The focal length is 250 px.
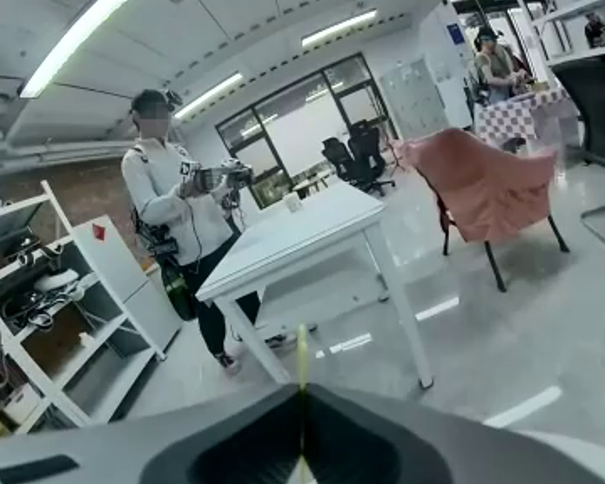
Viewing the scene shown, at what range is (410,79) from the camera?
154.65 inches

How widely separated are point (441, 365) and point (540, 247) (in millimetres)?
936

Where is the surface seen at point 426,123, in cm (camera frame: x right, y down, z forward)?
(223.5, -217.8, 414.2)

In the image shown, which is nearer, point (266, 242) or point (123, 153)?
point (266, 242)

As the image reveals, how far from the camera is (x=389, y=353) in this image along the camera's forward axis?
1083 mm

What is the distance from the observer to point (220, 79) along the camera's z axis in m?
3.25

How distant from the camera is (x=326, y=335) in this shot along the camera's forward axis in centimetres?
141.6

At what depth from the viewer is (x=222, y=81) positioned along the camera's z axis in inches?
120.38

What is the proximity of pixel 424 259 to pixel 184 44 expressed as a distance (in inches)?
125.94

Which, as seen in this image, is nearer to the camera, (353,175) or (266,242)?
(266,242)

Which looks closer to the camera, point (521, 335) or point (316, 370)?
point (521, 335)

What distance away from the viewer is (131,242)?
3001 mm

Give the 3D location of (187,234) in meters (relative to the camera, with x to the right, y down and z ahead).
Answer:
(-0.524, -0.038, 1.097)

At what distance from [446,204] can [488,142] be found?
1535 mm

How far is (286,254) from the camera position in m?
0.65

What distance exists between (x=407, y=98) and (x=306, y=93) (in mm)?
1794

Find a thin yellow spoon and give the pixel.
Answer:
(299, 358)

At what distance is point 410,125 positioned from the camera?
13.664 ft
